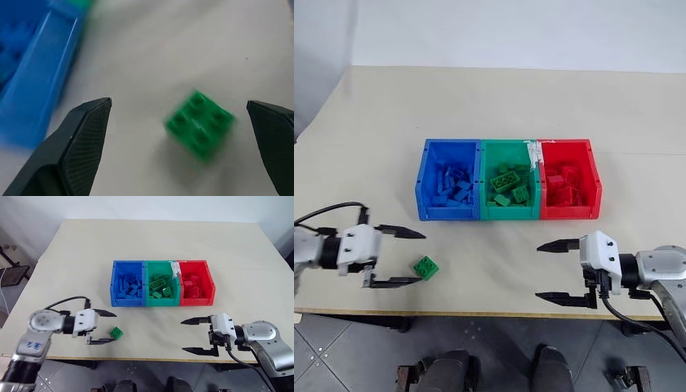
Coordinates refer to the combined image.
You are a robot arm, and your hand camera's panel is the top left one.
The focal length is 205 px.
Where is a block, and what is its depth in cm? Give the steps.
Location: (198, 125)
Opposite edges: (180, 106), (222, 142)
Size in the image = sqrt((222 - 180)**2 + (142 - 106)**2) = 55 px
True size ~ 3.4 cm
Distance = focal length * true size / size in the image = 205 * 3.4 / 55 = 12.7 cm
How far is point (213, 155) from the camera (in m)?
0.123
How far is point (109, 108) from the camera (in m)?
0.101
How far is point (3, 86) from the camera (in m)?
0.193
